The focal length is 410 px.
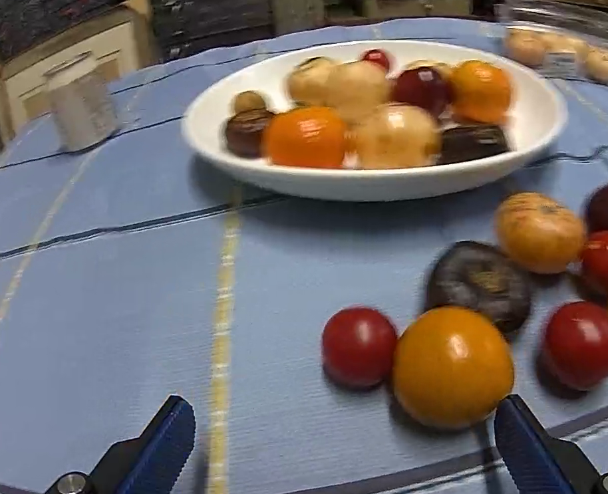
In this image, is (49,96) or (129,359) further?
(49,96)

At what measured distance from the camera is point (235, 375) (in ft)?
0.500

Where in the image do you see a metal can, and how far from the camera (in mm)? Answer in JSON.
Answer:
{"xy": [80, 105], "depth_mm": 331}

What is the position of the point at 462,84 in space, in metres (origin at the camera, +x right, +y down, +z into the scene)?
(0.102, -0.111, 0.243)

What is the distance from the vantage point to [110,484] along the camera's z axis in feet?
0.229

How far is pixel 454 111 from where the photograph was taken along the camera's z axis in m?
0.257

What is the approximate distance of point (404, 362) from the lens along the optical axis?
0.391 ft

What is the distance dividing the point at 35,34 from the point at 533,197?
163.8cm

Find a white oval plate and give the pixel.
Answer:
(543, 128)

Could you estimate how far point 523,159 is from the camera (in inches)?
7.02

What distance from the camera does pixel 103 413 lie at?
0.481 ft

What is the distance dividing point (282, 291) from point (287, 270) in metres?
0.013

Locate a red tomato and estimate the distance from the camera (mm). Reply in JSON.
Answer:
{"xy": [360, 348], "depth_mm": 130}

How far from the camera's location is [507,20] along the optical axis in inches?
14.43

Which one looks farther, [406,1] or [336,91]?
[406,1]

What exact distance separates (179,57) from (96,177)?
112.0 cm

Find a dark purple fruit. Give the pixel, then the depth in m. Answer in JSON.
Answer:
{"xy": [479, 284], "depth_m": 0.139}

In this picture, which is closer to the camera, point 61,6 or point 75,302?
point 75,302

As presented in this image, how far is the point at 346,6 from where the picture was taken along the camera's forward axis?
1.293 m

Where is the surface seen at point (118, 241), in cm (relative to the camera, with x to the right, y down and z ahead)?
(-11.3, -0.6, 23.2)

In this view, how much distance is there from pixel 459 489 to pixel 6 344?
9.24 inches
